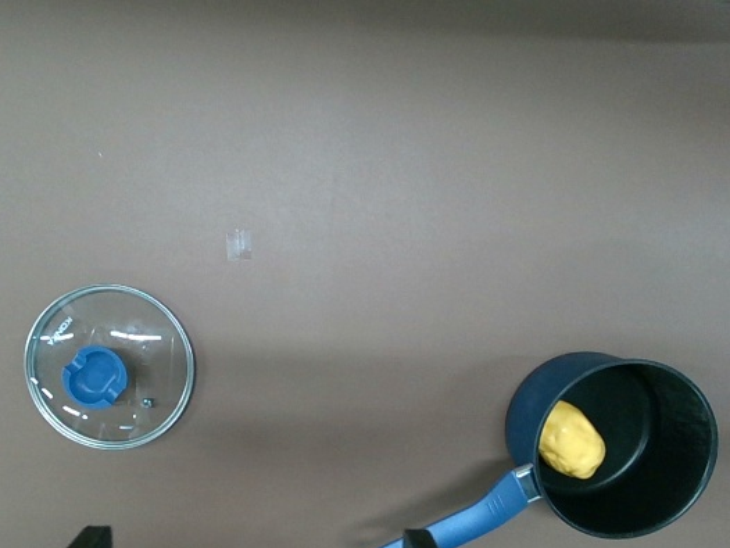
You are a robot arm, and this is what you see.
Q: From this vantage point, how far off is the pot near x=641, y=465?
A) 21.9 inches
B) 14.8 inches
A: A) 21.9 inches
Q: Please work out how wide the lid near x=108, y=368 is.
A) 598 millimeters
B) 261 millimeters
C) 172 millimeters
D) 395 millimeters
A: C) 172 millimeters
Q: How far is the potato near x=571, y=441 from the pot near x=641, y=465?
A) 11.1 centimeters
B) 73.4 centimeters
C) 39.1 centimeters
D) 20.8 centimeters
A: A) 11.1 centimeters
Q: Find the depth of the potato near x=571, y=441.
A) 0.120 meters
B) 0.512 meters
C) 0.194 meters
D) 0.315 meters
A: B) 0.512 meters
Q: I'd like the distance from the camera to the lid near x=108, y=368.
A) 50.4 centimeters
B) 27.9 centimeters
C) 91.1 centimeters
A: A) 50.4 centimeters
